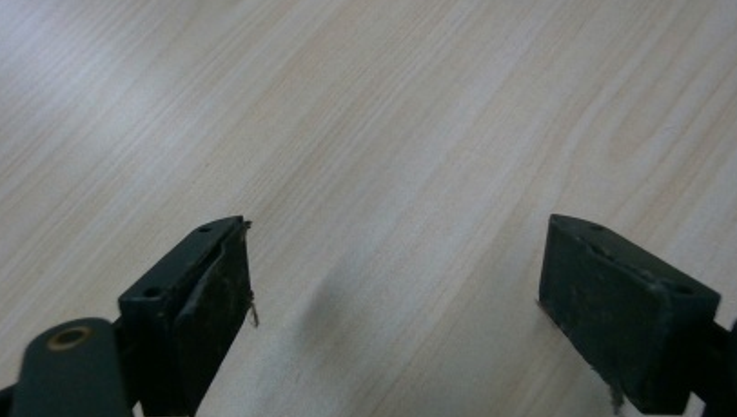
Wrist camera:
- the spot at (550,95) distance from lens: 0.131 m
- depth reading for the spot at (422,378): 0.107 m
- direct distance the spot at (22,265)–the spot at (494,334): 0.176 m
- the spot at (618,363) observed depth: 0.069 m
- more distant of the spot at (494,334) / the spot at (22,265): the spot at (22,265)
- measured distance the spot at (422,378) to the spot at (106,115): 0.174 m
- camera range to the spot at (585,300): 0.076 m
- Euclidean distance the spot at (585,300) to the spot at (550,95): 0.081 m
